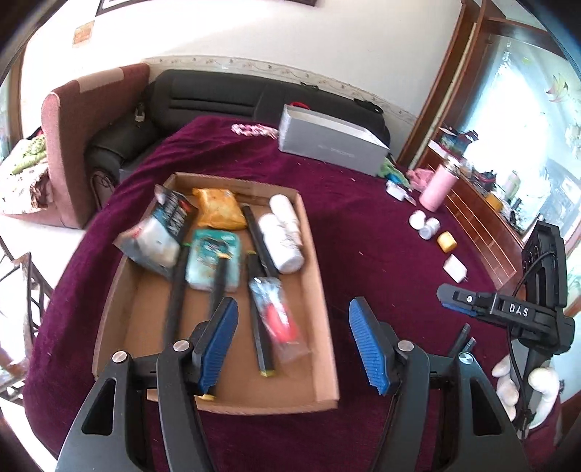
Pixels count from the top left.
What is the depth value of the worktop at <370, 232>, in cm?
39 centimeters

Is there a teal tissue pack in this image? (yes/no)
Yes

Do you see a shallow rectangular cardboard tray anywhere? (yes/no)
Yes

